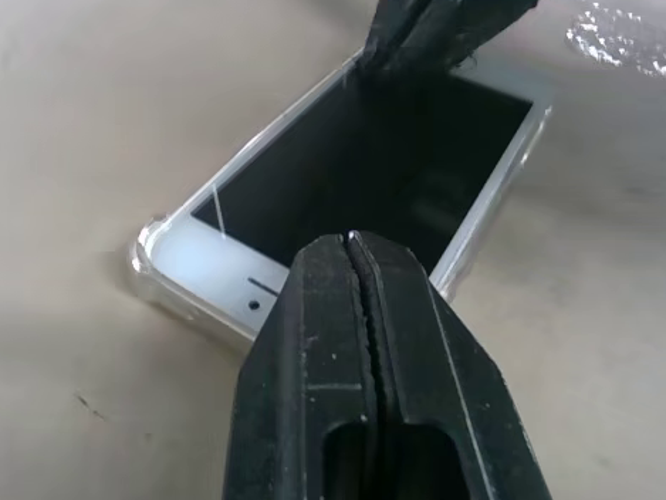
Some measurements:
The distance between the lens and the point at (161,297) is 11 cm.
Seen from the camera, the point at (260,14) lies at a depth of 17 cm.
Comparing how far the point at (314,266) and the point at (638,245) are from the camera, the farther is the point at (638,245).
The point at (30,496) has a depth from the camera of 8 cm.
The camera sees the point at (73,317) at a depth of 10 cm.
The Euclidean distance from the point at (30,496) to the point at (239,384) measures 4 cm.
